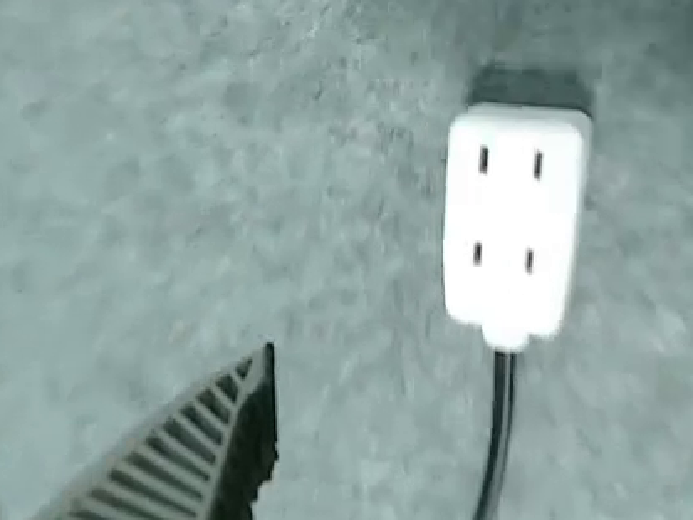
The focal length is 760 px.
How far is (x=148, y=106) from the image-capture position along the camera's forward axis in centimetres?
23.8

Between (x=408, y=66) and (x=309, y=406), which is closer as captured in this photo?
(x=408, y=66)

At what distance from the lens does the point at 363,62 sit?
202mm

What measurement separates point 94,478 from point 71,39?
18.9 centimetres

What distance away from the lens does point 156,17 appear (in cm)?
22.7

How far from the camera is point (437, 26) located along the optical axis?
0.191 metres

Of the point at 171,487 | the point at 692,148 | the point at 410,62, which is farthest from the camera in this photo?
the point at 410,62

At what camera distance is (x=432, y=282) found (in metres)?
0.212

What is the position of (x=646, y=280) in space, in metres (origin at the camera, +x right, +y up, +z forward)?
(0.074, -0.005, 0.186)

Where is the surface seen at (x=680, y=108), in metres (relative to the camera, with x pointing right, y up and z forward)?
(0.077, 0.035, 0.173)

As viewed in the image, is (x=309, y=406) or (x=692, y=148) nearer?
(x=692, y=148)

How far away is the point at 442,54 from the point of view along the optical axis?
0.192 metres

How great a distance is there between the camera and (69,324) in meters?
0.281

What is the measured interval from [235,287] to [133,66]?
0.076 meters

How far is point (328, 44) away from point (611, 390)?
0.119 meters

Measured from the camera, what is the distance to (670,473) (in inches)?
7.83

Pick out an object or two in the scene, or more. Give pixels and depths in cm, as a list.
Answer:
- outlet block [515,225]: 17.7 cm

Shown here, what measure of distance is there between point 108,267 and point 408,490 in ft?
0.417
